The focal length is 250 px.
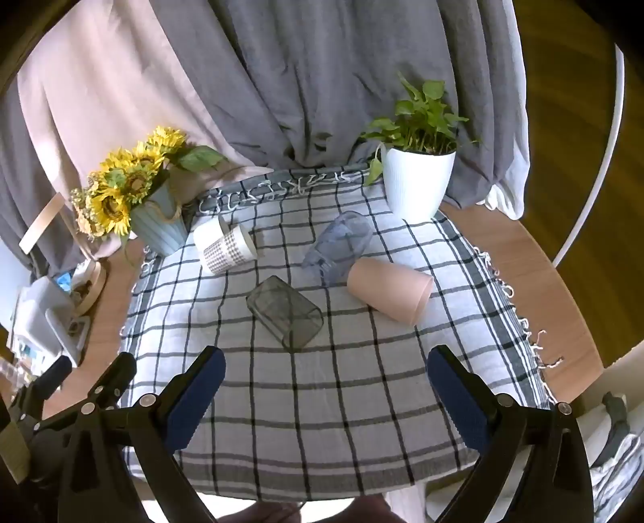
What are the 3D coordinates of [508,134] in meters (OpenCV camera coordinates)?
(0.357, -0.277, 0.324)

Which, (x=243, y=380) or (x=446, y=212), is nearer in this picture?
(x=243, y=380)

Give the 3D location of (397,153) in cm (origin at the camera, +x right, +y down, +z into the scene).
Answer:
(11.8, -20.1, 35.8)

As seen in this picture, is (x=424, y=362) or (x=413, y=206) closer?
(x=424, y=362)

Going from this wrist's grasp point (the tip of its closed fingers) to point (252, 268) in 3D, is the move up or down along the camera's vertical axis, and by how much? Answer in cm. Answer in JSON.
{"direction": "up", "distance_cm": 5.0}

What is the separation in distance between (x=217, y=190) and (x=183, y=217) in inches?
4.37

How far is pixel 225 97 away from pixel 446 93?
0.434 meters

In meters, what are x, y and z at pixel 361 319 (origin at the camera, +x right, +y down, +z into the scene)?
(0.052, 0.062, 0.350)

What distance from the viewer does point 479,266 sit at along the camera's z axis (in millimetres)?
370

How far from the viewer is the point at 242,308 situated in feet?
1.262

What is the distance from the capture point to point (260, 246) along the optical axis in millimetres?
474

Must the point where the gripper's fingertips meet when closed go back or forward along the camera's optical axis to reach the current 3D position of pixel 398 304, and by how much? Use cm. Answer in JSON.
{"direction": "forward", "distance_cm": 17.0}

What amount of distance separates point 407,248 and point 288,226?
239 mm

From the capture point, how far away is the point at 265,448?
0.811 ft

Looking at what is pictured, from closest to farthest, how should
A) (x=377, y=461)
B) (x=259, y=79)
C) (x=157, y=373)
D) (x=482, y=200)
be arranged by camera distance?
(x=377, y=461) → (x=157, y=373) → (x=259, y=79) → (x=482, y=200)

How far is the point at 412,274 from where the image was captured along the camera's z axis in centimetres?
30.3

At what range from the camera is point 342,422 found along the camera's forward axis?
0.860 feet

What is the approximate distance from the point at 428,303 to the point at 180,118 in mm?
607

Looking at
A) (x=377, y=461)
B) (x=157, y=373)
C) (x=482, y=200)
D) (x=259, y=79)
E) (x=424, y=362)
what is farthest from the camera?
(x=482, y=200)

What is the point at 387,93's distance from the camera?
415 mm

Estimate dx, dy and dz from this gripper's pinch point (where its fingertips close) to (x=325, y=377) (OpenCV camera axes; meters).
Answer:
(-0.001, 0.094, 0.173)

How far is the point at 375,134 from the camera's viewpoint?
0.353m

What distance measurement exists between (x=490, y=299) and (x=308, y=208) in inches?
15.88

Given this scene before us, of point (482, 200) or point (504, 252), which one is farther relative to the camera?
point (482, 200)

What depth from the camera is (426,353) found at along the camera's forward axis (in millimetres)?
303

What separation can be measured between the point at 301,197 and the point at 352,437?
49.3 cm

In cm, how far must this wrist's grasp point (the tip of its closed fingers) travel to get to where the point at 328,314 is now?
23.3
